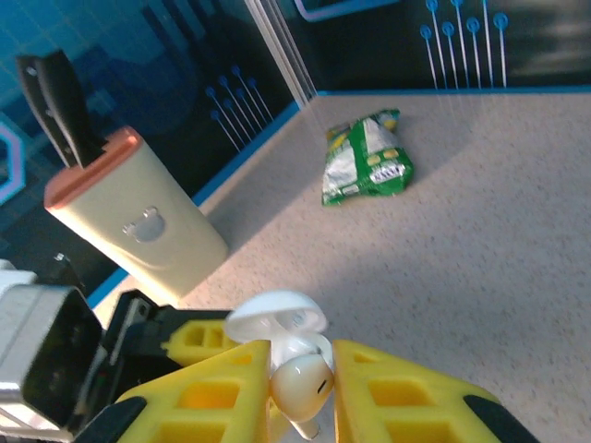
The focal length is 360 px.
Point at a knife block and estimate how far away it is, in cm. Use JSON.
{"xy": [124, 203], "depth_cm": 41.7}
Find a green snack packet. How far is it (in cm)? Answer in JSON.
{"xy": [367, 163], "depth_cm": 48.4}
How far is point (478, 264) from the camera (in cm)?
34.6
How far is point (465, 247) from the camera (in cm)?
36.4
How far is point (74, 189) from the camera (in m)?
0.427
